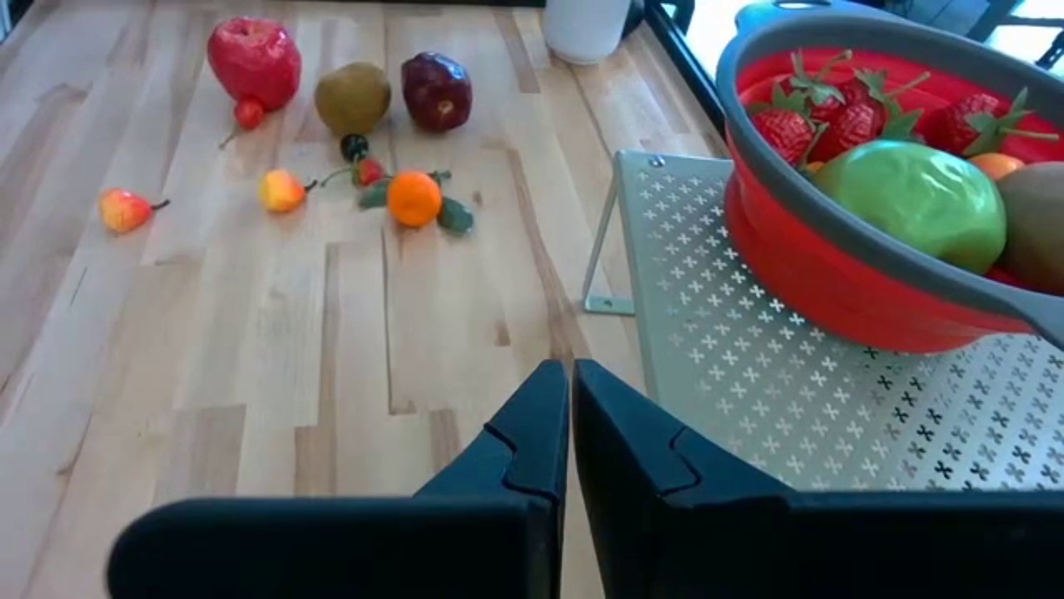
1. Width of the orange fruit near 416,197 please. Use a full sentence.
For the orange fruit near 416,197, the width is 4.3 cm.
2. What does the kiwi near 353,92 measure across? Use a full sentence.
The kiwi near 353,92 has a width of 6.9 cm.
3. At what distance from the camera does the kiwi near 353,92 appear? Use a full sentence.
The kiwi near 353,92 sits 47.7 cm from the camera.
